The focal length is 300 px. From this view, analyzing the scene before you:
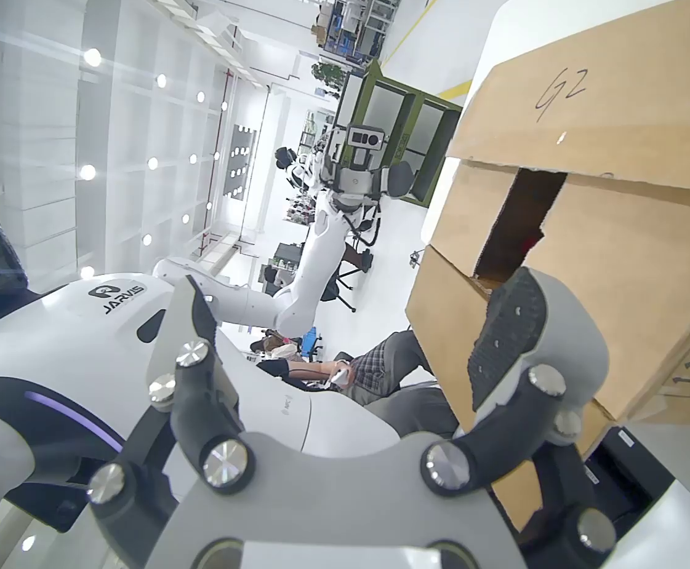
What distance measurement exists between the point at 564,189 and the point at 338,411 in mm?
456

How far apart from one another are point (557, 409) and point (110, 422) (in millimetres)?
419

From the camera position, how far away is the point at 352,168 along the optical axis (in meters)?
0.499

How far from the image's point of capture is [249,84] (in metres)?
6.069

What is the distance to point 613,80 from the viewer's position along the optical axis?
6.64 inches

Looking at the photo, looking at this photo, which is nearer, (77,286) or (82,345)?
(82,345)

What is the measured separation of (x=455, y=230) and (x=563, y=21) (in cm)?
45.4

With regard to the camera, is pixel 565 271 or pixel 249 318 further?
pixel 249 318

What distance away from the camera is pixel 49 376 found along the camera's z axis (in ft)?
0.974

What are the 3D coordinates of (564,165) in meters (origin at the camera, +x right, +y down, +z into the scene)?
(0.156, -0.084, 0.193)

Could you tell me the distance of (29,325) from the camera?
1.058 feet

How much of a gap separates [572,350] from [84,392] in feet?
1.410

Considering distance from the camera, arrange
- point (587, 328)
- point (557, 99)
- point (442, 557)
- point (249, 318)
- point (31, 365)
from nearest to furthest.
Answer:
point (442, 557)
point (587, 328)
point (557, 99)
point (31, 365)
point (249, 318)

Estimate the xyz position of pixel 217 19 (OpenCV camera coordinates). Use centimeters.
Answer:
(-249.5, -511.0, 510.7)

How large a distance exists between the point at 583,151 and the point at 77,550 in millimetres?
751

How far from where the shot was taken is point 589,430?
6.50 inches

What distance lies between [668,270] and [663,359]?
4.6 cm

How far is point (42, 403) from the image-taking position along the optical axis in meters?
0.294

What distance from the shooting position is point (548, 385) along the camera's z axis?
2.62 inches

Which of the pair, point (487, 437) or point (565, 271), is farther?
point (565, 271)

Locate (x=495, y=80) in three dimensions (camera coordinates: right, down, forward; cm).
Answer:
(17.1, -23.2, 30.4)

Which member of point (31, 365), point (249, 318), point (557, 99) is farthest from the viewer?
point (249, 318)

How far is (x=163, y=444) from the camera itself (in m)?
0.078
